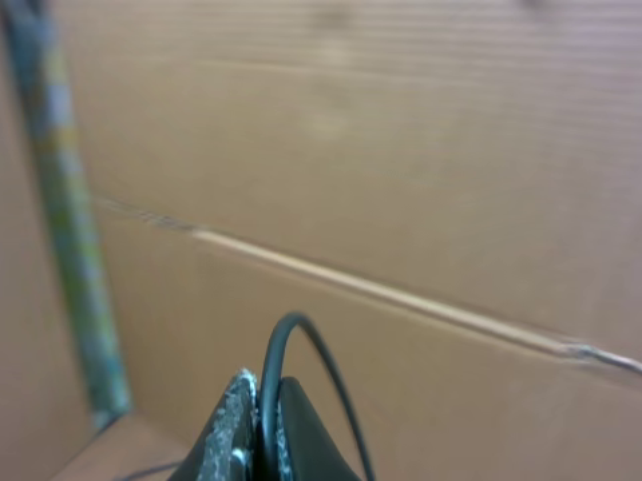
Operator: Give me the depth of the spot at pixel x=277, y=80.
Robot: 15.1 inches
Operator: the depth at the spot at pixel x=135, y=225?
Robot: 22.2 inches
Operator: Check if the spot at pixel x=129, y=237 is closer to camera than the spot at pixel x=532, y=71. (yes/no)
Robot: No
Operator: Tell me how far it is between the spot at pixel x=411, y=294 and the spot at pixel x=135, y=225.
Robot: 14.7 inches
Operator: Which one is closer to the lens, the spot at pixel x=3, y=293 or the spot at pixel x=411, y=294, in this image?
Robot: The spot at pixel x=411, y=294
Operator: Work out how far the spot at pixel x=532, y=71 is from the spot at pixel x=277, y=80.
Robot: 7.9 inches
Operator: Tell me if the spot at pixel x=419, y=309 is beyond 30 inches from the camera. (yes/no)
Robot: No
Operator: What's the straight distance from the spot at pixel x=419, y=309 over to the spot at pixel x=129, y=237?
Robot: 15.8 inches
